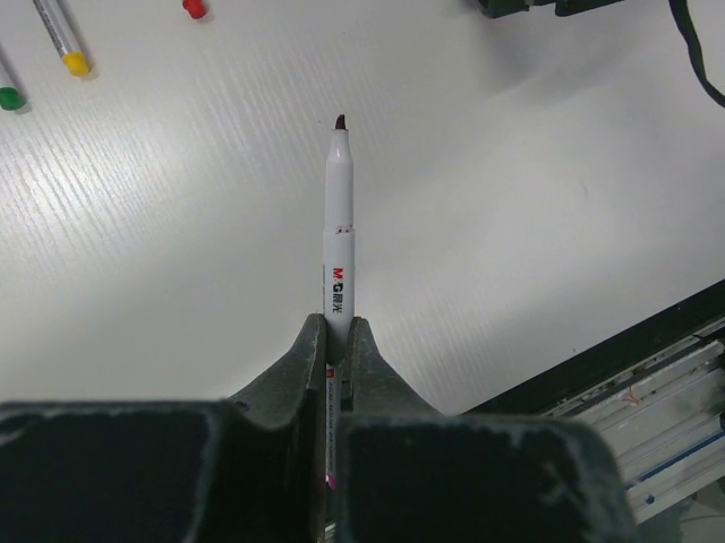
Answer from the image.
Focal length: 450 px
[request] Estimate depth: point 107,300.
(1) 0.237 m (2) 0.421 m
[reply] 1
[request] Check whether the distance from the camera to point 676,319 exceeds 0.66 m.
(1) No (2) Yes
[reply] 1
[request] Estimate the distance between the camera and point 236,171.
(1) 0.466 m (2) 0.890 m (3) 0.244 m
[reply] 3
[request] What's farther from the viewpoint: point 586,460 or point 150,363?
(1) point 586,460 (2) point 150,363
[reply] 2
[request] From this vantage point, how far off is point 259,355?
(1) 0.251 m (2) 0.114 m
[reply] 1
